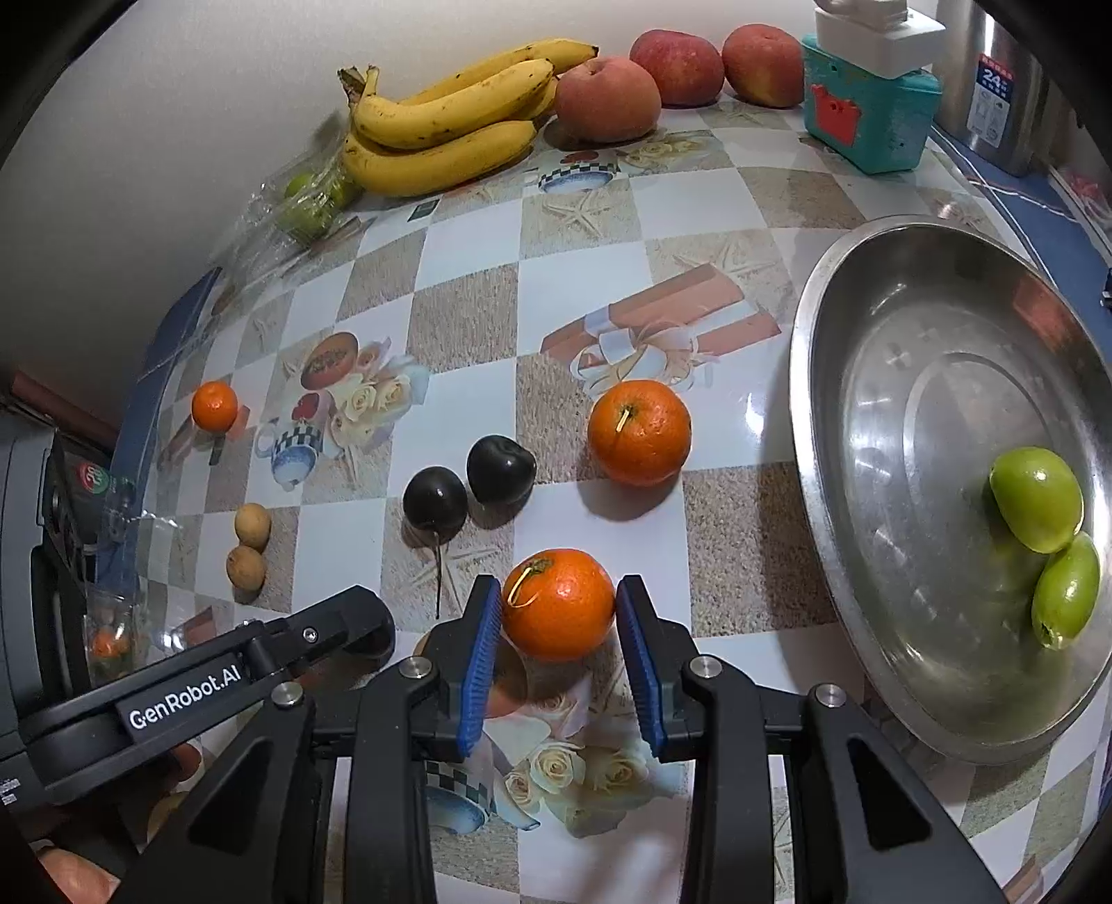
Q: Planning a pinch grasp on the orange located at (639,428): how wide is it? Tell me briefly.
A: Probably around 1.3 in.
